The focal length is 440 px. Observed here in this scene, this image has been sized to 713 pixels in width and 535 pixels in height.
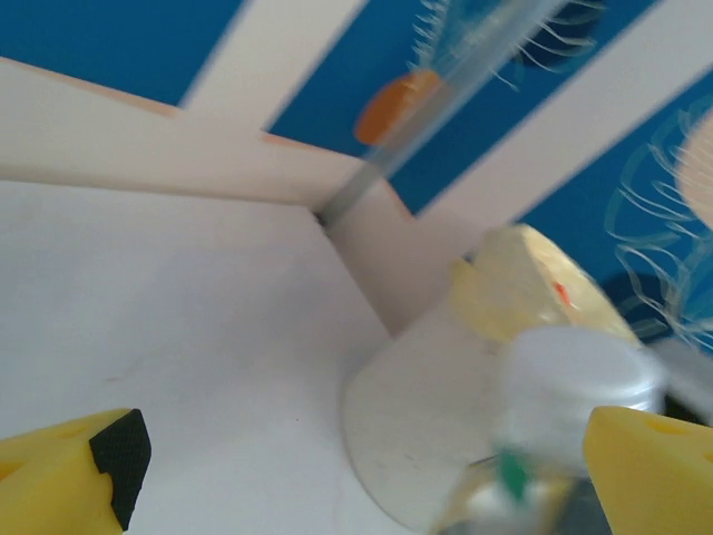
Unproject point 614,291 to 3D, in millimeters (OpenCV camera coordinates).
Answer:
(368, 35, 622)

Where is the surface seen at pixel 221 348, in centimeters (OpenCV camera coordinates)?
(-14.9, 8.9, 47.7)

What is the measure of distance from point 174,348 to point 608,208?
59.6 cm

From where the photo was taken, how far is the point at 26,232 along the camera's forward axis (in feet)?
1.323

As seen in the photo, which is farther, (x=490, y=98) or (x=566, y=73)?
(x=490, y=98)

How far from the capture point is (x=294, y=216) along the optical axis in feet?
2.488

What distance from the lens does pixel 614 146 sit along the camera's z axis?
613mm

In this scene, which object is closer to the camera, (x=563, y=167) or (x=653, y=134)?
(x=653, y=134)

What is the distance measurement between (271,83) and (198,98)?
0.289 feet

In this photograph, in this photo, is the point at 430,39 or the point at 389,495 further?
the point at 430,39

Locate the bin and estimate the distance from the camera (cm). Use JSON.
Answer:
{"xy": [524, 284], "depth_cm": 38.3}

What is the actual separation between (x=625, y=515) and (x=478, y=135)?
2.309 ft

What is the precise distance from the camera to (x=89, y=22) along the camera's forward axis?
35.6 centimetres

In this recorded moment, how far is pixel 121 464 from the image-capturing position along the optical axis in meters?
0.086

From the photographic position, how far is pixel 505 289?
393 millimetres

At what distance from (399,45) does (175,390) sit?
0.503m

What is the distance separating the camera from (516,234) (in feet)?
1.479

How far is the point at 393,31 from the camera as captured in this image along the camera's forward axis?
1.830 ft
